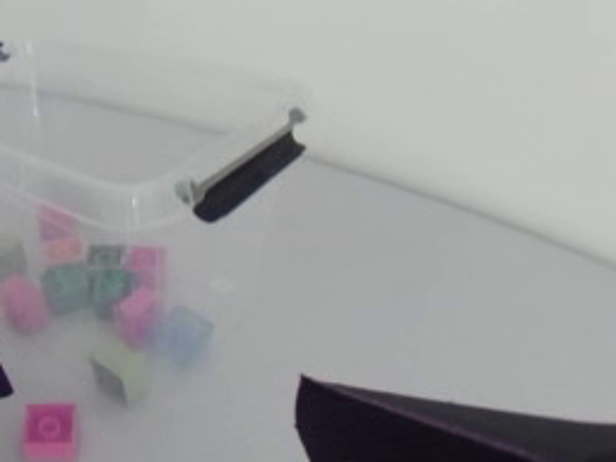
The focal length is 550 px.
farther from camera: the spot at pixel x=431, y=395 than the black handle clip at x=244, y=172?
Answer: yes
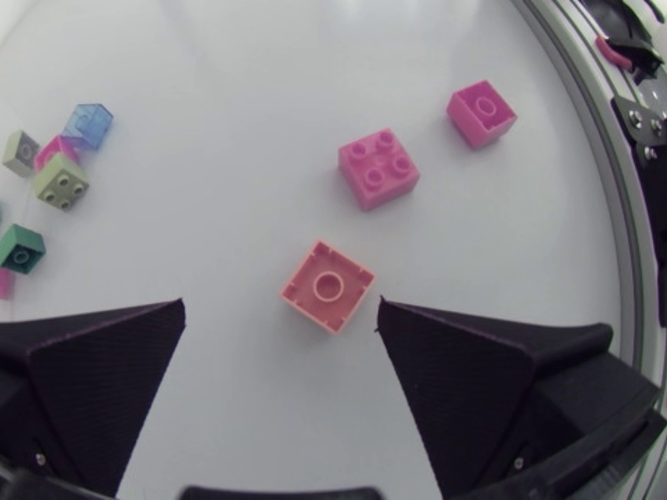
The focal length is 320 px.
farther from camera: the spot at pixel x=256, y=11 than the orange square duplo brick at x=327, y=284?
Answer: yes
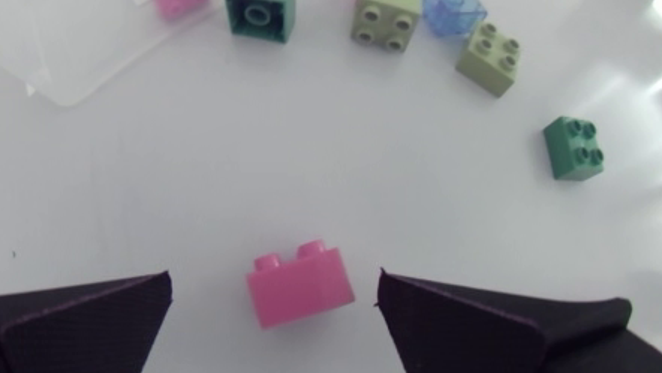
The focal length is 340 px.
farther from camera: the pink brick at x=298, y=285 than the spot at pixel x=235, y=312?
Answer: no
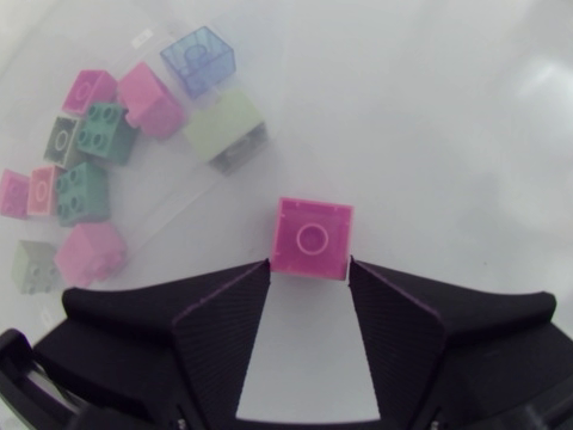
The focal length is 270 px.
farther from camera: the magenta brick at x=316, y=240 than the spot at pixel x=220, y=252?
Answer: no
